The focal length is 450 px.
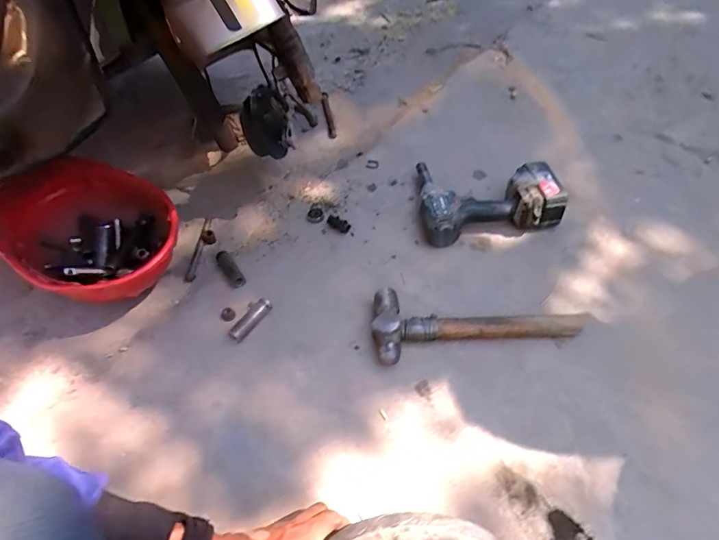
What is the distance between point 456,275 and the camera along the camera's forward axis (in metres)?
0.728

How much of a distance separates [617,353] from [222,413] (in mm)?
570

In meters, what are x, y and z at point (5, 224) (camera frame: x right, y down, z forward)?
(-0.523, -0.067, 0.659)

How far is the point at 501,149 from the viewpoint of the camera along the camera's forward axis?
932 millimetres

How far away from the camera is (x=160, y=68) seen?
69.0 cm

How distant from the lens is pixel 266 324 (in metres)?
0.695

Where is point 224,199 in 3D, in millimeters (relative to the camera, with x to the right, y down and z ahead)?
(-268, -139, 885)

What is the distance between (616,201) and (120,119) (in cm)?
92.4

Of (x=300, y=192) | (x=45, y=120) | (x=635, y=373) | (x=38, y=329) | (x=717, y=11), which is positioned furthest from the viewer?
(x=717, y=11)

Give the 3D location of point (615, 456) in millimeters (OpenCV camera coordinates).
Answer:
(321, 234, 560)

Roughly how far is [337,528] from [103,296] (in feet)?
1.459

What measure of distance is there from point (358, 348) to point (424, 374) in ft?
0.341

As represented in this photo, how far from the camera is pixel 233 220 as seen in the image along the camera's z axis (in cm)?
82.4

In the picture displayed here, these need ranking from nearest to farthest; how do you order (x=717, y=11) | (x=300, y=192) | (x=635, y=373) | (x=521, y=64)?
(x=635, y=373)
(x=300, y=192)
(x=521, y=64)
(x=717, y=11)

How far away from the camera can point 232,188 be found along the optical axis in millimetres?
897

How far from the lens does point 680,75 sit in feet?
3.483

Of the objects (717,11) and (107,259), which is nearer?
(107,259)

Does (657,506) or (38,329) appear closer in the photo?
(657,506)

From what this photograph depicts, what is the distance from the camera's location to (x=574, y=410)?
1.972ft

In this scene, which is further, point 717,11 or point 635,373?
point 717,11

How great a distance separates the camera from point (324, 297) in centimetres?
72.4

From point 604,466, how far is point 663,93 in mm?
882

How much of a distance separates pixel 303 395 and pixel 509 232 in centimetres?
45.1
